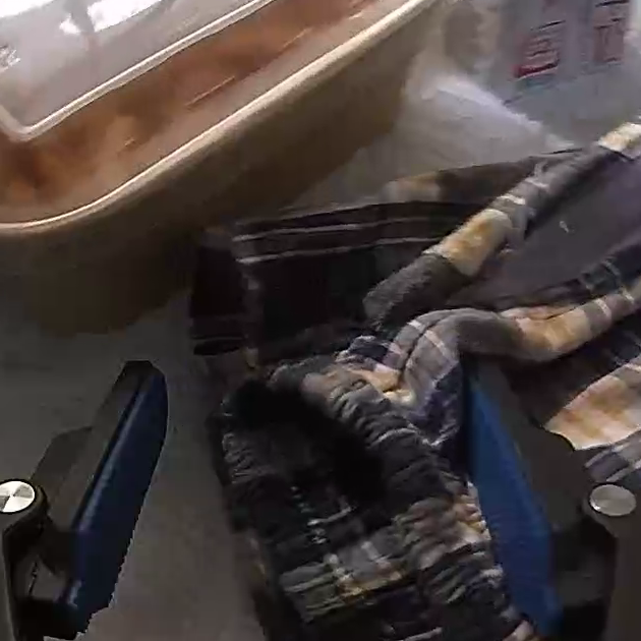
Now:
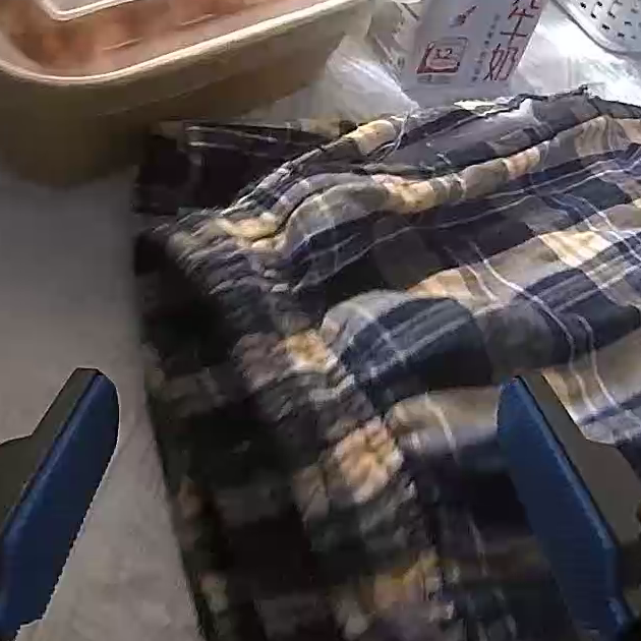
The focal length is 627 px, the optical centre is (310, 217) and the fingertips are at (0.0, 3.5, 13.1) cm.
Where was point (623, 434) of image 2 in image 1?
out of view
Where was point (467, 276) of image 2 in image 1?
[629, 377]
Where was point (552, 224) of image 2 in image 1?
out of view
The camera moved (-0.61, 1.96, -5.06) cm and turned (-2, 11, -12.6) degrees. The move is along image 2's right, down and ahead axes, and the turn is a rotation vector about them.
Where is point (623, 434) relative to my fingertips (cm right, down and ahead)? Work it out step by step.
Same point in image 1: out of view, so can't triangulate
Depth by eye ≈ 12.7 cm
Right of the camera ≈ 7.3 cm
Down from the camera ≈ 5.1 cm
From the fingertips = (right, down, depth) - fingertips = (7.3, 5.1, 12.7) - (0.0, 3.5, 13.1) = (7.3, 1.6, -0.4) cm
If I closed now, would that point be between the fingertips? no
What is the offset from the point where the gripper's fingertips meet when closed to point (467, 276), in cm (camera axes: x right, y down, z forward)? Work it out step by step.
Same point in image 1: (629, 377)
Lens distortion: too large to triangulate
Depth by eye ≈ 15.1 cm
Right of the camera = (x - centre x) × depth / focal length = (467 - 310) × 15.1 / 627 = 3.8 cm
Down from the camera = (y - centre y) × depth / focal length = (276 - 217) × 15.1 / 627 = 1.4 cm
From the fingertips = (right, down, depth) - fingertips = (3.8, 1.4, 15.1) - (0.0, 3.5, 13.1) = (3.8, -2.1, 2.0) cm
If I closed now, would that point be between the fingertips? no
